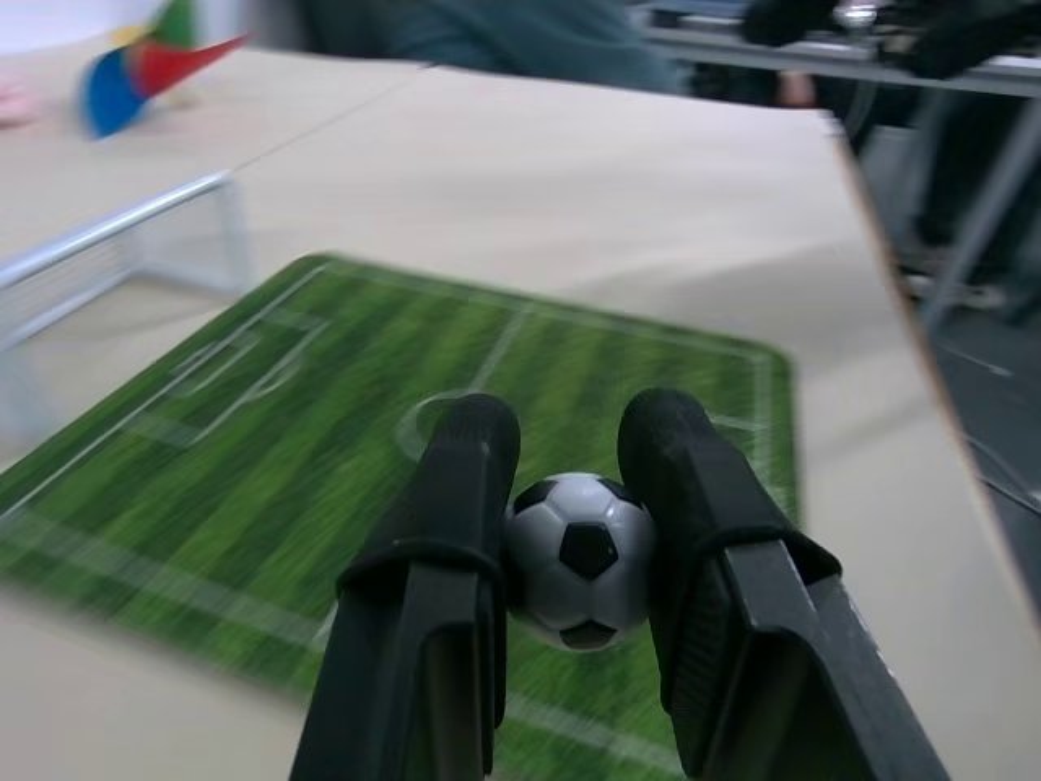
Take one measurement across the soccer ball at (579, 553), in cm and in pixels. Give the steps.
True span ≈ 2.1 cm
Edges: (579, 474), (579, 650)
Span in pixels = 650 - 474 = 176 px
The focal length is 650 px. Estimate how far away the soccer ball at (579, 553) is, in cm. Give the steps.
Depth = focal length × true span / span in pixels = 650 × 2.1 / 176 = 7.8 cm
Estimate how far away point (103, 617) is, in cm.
16.1
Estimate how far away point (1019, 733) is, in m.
0.146
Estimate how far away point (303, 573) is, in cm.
17.3
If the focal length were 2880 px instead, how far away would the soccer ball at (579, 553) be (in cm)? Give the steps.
Depth = focal length × true span / span in pixels = 2880 × 2.1 / 176 = 34.4 cm
